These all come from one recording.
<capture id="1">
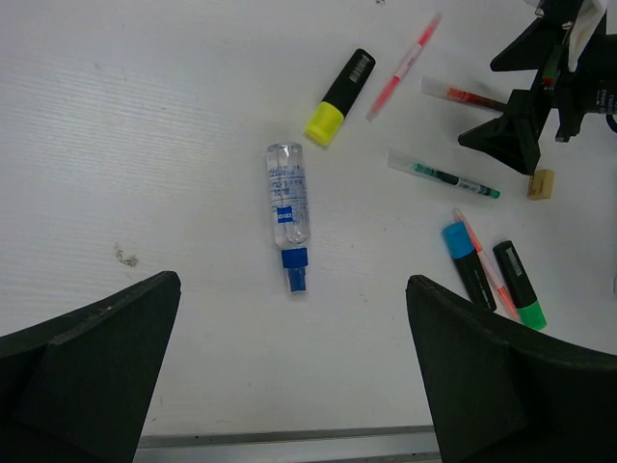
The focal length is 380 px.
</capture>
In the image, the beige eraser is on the right.
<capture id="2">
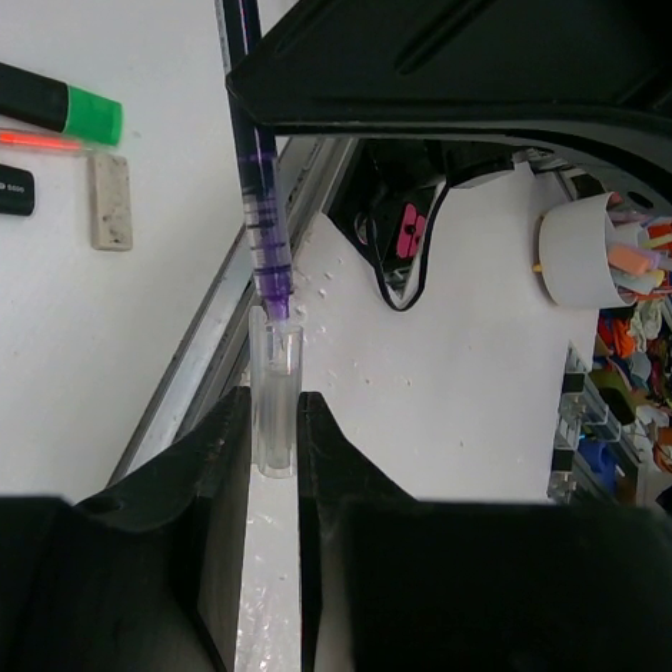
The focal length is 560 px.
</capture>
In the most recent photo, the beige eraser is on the left.
